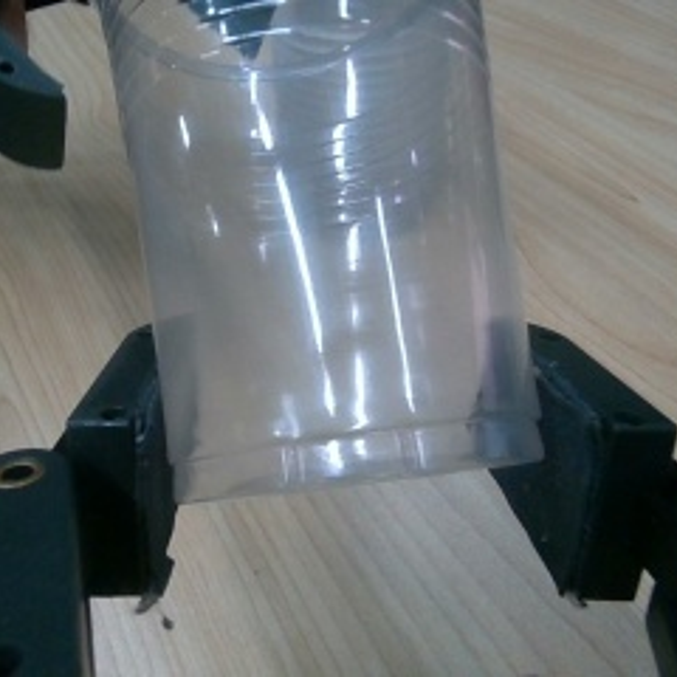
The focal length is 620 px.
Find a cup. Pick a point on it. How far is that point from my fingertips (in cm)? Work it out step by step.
Where the fingertips would meet: pixel (326, 373), depth: about 11.2 cm
Cup: pixel (322, 241), depth: about 7.5 cm
Forward = object depth - fingertip depth = 7.5 - 11.2 = -3.7 cm
Right of the fingertips: about -0.3 cm
Down from the fingertips: about -1.8 cm
Straight-line distance = sqrt(forward^2 + right^2 + down^2) = sqrt((-3.7)^2 + (-0.3)^2 + (-1.8)^2) = 4.1 cm
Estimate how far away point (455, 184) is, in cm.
7.7
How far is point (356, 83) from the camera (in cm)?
7.5
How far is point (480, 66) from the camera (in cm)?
7.9
